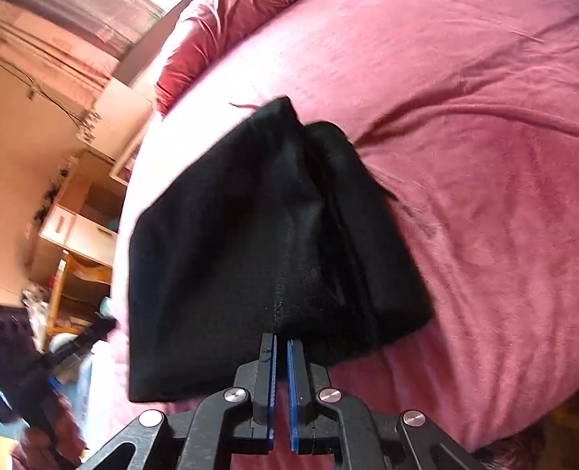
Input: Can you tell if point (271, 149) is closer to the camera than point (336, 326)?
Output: no
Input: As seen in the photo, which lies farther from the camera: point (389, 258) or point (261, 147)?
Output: point (261, 147)
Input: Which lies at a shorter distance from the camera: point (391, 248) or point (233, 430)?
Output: point (233, 430)
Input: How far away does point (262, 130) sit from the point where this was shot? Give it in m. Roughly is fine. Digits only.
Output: 0.19
